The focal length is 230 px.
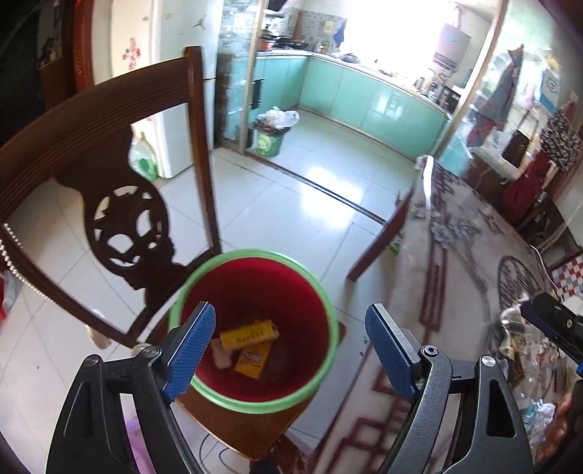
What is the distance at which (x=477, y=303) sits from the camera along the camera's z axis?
29.8 cm

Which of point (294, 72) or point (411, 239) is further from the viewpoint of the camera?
point (294, 72)

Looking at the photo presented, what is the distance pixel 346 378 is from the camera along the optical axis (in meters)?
0.836

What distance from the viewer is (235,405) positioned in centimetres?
21.7

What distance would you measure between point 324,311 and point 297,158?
1.648 meters

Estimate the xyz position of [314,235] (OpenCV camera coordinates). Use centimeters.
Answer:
(13.0, -1.0, 131.2)

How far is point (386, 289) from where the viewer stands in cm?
116.6

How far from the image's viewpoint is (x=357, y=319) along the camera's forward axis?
1.029 m

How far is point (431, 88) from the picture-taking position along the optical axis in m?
1.983

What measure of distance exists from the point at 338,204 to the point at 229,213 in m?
0.727

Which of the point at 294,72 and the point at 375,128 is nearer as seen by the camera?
the point at 294,72

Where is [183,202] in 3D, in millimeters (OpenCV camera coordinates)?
(-666, -214, 1287)

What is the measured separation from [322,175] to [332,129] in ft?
3.253

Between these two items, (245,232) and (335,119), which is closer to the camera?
(245,232)

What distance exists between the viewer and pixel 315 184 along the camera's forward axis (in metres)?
1.620

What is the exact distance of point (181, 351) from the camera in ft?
0.243

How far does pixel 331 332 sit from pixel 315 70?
9.159 ft

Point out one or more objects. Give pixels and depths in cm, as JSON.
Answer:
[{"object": "small green bin", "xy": [269, 140], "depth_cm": 161.2}, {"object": "flattened yellow box", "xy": [249, 333], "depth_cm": 44.1}, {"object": "yellow drink carton", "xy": [252, 359], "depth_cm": 43.9}]
